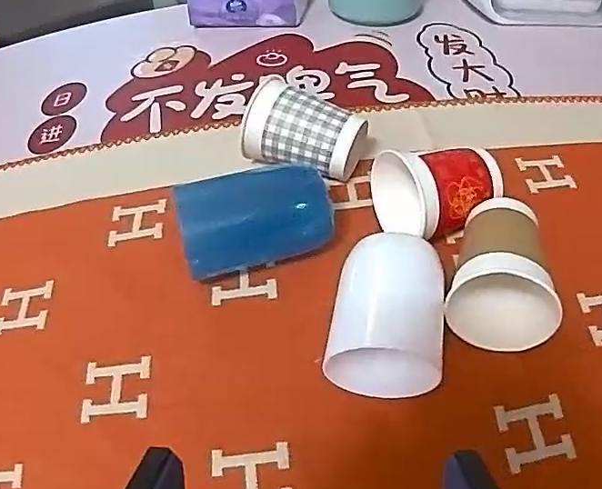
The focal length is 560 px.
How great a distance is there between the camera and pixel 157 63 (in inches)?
24.68

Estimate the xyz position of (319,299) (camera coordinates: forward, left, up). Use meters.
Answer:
(0.389, -0.013, -0.038)

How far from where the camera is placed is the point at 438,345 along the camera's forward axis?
1.042ft

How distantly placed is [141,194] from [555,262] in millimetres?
345

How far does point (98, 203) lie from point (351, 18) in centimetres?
38.5

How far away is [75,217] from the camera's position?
1.512ft

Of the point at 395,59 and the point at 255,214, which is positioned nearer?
the point at 255,214

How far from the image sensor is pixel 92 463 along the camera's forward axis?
1.039 feet

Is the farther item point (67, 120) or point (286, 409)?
point (67, 120)

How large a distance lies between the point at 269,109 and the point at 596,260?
0.929 feet

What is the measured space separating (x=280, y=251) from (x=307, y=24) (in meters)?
0.391

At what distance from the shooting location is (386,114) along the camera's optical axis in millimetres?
525

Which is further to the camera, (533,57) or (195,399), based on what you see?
(533,57)

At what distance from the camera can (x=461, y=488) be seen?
103 millimetres

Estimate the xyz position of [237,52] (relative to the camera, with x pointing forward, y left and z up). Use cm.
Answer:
(62.6, 7.4, 22.6)

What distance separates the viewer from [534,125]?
508 millimetres

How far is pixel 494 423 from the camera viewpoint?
320 millimetres

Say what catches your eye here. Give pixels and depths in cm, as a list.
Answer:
- grey checked cup (299, 125): 43.1 cm
- white cup (386, 321): 31.1 cm
- red cup (438, 189): 37.0 cm
- brown paper cup (502, 278): 32.9 cm
- blue cup (251, 219): 37.4 cm
